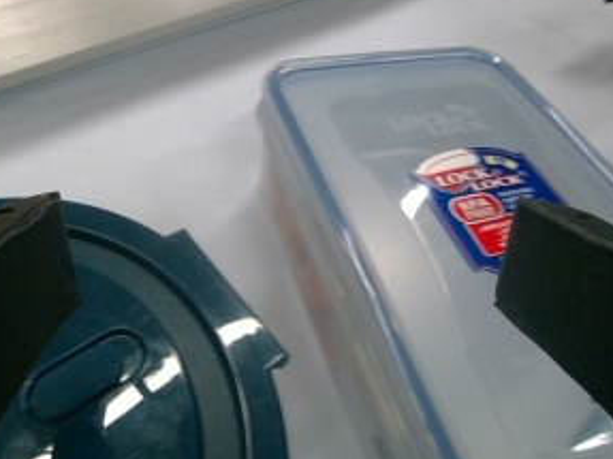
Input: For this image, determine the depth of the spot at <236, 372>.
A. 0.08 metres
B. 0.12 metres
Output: B
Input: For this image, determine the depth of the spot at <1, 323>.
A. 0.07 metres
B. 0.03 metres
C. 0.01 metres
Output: A
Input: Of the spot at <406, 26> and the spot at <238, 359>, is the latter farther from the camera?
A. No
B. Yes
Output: A
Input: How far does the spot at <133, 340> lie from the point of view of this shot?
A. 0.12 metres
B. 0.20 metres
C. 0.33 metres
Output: A
